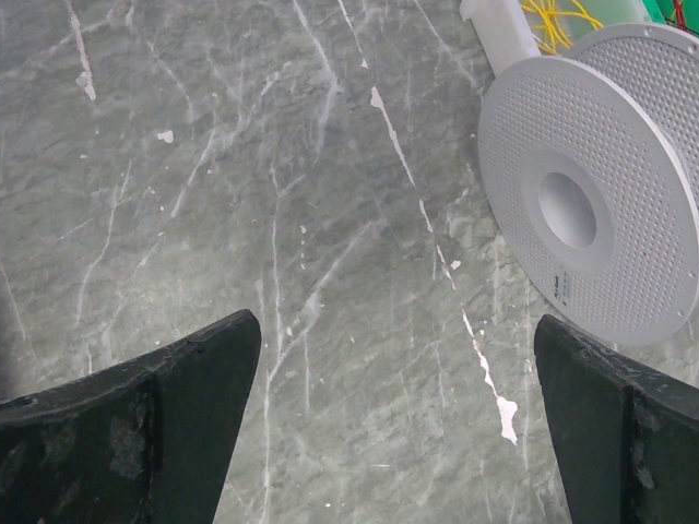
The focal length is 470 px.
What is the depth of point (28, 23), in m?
0.39
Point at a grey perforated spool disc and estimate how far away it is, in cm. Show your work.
Location: (584, 179)
Endpoints: (522, 61), (661, 338)
Apparent span = sqrt((661 - 522)**2 + (338 - 61)**2) = 310 px
Actual span ~ 18.5 cm
Depth = focal length * actual span / apparent span = 470 * 18.5 / 310 = 28.0 cm
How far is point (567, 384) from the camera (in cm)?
11.6
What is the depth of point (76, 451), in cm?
6.9
